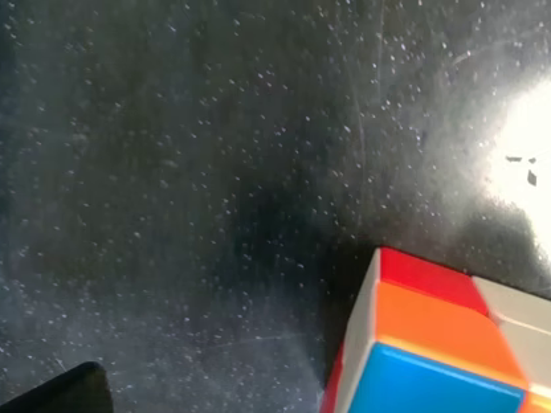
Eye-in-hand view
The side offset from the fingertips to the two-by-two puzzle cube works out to 2.6 centimeters to the right.
